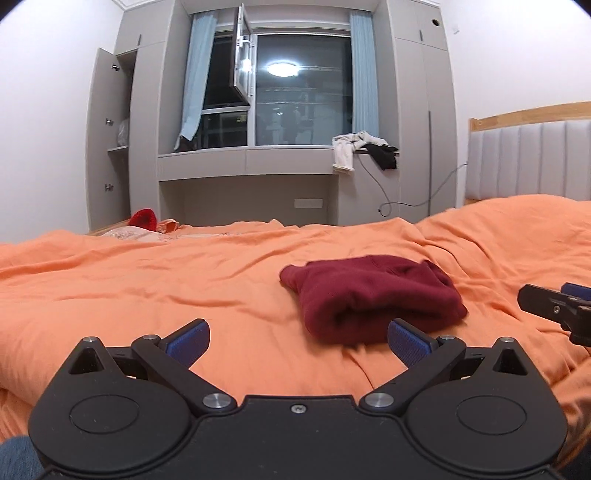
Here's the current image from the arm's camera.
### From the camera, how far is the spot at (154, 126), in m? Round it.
1.8 m

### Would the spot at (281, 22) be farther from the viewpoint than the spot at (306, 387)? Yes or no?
yes

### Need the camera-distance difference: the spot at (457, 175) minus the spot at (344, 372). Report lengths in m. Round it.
1.7 m

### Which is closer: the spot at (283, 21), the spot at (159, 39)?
the spot at (159, 39)

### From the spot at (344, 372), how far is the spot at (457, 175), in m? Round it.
2.3 m

